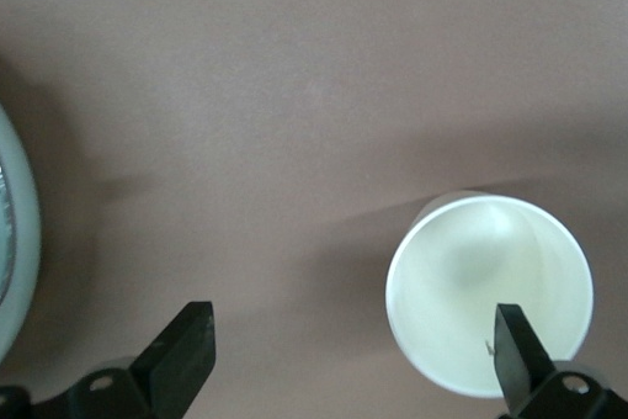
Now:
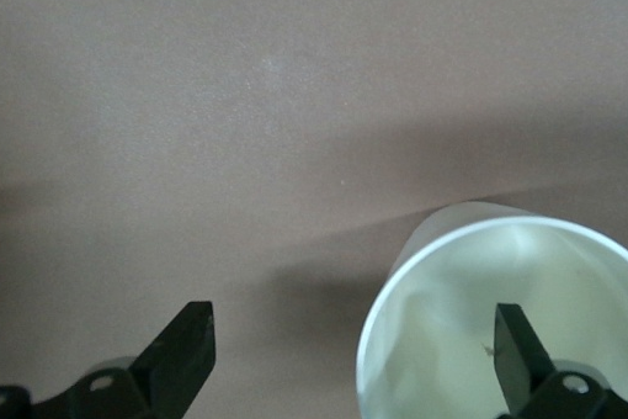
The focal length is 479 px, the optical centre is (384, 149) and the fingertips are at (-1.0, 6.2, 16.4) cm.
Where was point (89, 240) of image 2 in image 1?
[177, 218]
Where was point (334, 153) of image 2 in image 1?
[361, 154]
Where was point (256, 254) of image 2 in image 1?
[302, 229]
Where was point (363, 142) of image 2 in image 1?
[383, 146]
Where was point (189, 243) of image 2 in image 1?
[251, 221]
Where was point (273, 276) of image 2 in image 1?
[316, 246]
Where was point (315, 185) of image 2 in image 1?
[347, 178]
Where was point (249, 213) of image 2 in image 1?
[297, 199]
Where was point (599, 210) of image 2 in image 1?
[557, 196]
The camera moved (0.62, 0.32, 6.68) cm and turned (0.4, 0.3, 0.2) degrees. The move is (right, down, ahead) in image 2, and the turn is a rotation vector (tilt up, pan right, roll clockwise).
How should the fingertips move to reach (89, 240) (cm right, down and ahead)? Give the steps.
Match in image 1: (177, 218)
Lens distortion: small
With the camera's turn undone = (177, 218) rotated by (-0.4, -0.3, -0.2) degrees = (174, 222)
Shift in x = 174 - 89 = 85 px
Pixels from centre = 174 - 384 = -210 px
Depth = (focal length * move right - pixels from centre * move ahead) / shift = (479 * 0.62 - (-210) * 6.68) / 85 = (296.98 - (-1402.8)) / 85 = 1699.78 / 85 = 20.0 cm
Right of the camera ~ -12.5 cm
Down from the camera ~ 3.9 cm
Offset = (right, down, depth) - fingertips = (-12.5, 3.9, 20.0) - (-1.0, 6.2, 16.4) = (-11.5, -2.3, 3.6) cm
Between the fingers? no
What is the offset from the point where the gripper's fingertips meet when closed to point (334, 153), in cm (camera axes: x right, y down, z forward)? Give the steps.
Match in image 1: (361, 154)
Lens distortion: small
With the camera's turn undone = (361, 154) rotated by (-0.4, -0.3, -0.2) degrees = (359, 157)
Shift in x = 359 - 334 = 25 px
Pixels from centre = 359 - 384 = -25 px
Depth = (focal length * move right - pixels from centre * move ahead) / shift = (479 * 0.62 - (-25) * 6.68) / 25 = (296.98 - (-167)) / 25 = 463.98 / 25 = 18.6 cm
Right of the camera = (x - centre x) * depth / focal length = (334 - 384) * 18.6 / 479 = -1.9 cm
Down from the camera = (y - centre y) * depth / focal length = (153 - 149) * 18.6 / 479 = 0.2 cm
Offset = (right, down, depth) - fingertips = (-1.9, 0.2, 18.6) - (-1.0, 6.2, 16.4) = (-0.9, -6.0, 2.2) cm
Between the fingers? no
